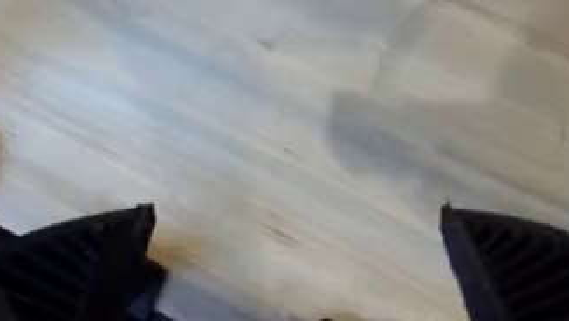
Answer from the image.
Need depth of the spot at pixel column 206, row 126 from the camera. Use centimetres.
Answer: ~46.5 cm
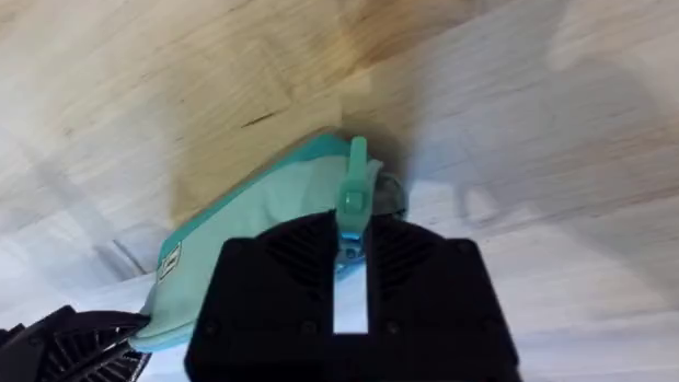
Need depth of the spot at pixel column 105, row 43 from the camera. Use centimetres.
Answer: ~27.7 cm
